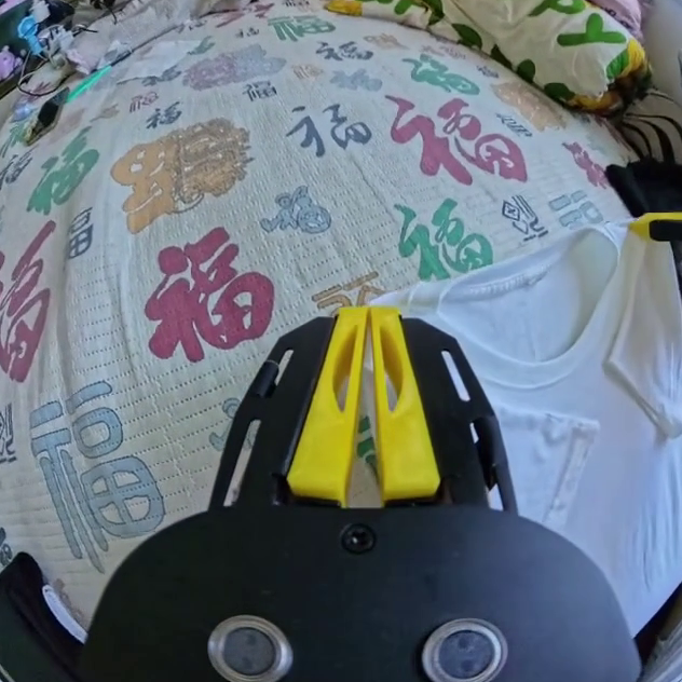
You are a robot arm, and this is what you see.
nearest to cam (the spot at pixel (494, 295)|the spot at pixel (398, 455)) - the spot at pixel (398, 455)
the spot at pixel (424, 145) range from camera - 35 centimeters
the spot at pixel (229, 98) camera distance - 36 centimeters
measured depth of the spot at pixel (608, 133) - 48 centimeters
